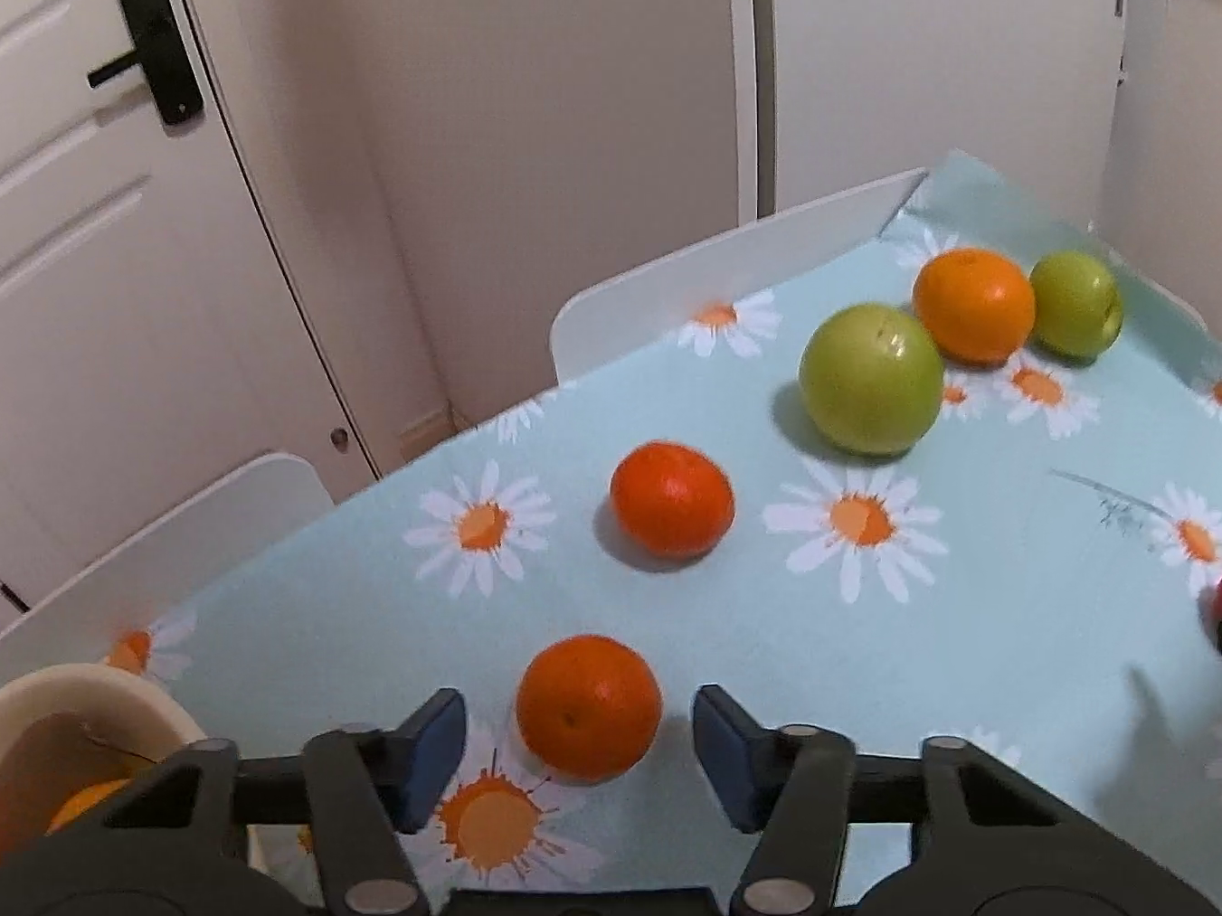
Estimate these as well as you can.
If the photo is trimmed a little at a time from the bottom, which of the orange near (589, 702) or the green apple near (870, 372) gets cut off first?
the orange
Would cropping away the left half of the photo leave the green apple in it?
yes
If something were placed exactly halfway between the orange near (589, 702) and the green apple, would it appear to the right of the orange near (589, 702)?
yes
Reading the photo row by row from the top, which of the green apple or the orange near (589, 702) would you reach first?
the green apple
